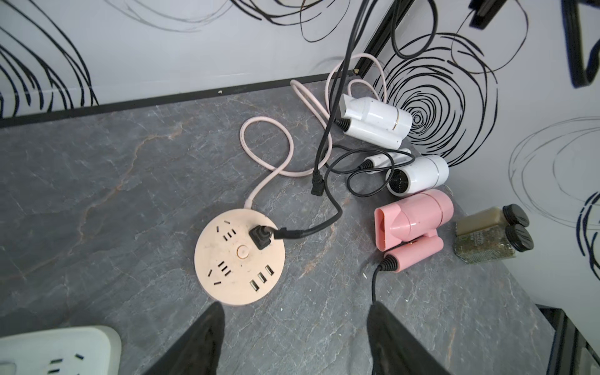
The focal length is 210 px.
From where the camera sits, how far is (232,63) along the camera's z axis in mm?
401

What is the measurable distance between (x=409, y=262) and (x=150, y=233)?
0.38m

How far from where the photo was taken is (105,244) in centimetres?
23.9

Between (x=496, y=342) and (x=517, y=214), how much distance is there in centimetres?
21.6

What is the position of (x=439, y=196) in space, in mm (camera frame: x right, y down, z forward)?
(258, 11, 383)

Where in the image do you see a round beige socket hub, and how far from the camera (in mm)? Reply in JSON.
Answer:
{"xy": [240, 259], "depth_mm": 255}

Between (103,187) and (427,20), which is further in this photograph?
(427,20)

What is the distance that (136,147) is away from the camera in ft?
0.97

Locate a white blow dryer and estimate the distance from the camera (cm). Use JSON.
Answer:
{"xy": [373, 122], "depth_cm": 44.3}

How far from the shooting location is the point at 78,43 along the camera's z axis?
265mm

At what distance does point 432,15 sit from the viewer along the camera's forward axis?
1.525 ft

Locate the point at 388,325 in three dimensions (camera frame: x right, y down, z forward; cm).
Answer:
(3.3, 4.6, 7.6)

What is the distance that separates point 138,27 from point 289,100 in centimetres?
25.8

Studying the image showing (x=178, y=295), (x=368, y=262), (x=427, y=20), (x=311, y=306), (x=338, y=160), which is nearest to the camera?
(x=178, y=295)

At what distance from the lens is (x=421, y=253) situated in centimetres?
36.0

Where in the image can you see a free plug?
[316, 187]

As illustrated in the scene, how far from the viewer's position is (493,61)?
1.391ft

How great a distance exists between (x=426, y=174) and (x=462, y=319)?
247mm

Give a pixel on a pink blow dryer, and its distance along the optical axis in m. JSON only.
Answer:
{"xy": [412, 224], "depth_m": 0.340}

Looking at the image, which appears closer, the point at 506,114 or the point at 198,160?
the point at 198,160

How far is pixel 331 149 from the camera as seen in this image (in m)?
0.41
